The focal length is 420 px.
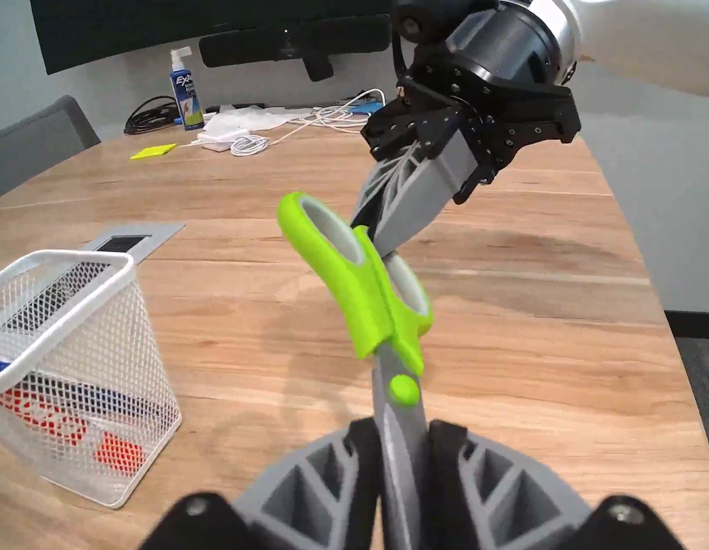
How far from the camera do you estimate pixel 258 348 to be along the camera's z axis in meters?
0.311

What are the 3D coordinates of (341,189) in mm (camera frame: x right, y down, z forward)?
(-18, -116, 573)

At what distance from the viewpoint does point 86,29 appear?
1.074 meters

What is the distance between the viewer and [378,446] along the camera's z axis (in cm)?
9.8

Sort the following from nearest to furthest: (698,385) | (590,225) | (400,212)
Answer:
1. (400,212)
2. (590,225)
3. (698,385)

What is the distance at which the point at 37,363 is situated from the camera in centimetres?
15.9

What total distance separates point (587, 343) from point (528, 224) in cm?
19.4

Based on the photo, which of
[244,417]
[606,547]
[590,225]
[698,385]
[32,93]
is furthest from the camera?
[32,93]

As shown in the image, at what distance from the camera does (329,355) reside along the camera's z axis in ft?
0.969

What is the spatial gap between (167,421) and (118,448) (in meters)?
0.038

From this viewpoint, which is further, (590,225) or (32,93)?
(32,93)

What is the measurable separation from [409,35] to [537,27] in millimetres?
80

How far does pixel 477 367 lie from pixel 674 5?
253mm

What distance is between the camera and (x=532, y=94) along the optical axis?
19.4 centimetres

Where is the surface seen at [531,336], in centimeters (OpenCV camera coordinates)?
(12.7, 4.2, 28.4)

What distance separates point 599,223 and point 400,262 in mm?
313

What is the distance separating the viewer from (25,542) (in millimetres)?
195

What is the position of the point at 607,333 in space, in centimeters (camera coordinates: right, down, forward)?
(18.1, 4.0, 27.5)

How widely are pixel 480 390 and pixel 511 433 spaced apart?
36mm

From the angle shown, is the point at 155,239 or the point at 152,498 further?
the point at 155,239

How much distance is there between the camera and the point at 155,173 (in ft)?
2.499

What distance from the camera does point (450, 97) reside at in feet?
0.772

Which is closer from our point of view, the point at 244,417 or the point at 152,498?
the point at 152,498
